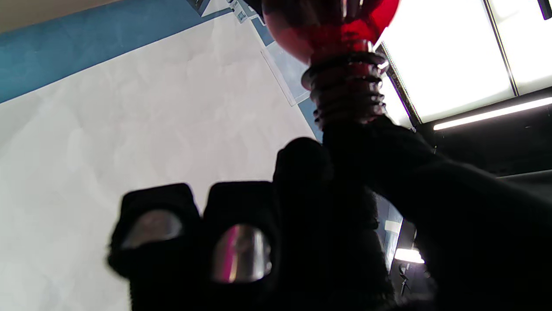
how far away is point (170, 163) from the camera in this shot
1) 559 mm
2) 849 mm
1
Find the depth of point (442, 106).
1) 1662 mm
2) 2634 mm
2
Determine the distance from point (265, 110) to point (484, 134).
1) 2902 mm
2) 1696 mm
1
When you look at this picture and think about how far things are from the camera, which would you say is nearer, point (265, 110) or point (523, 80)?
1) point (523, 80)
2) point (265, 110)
2
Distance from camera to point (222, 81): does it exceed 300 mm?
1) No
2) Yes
2
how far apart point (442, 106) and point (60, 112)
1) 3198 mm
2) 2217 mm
1
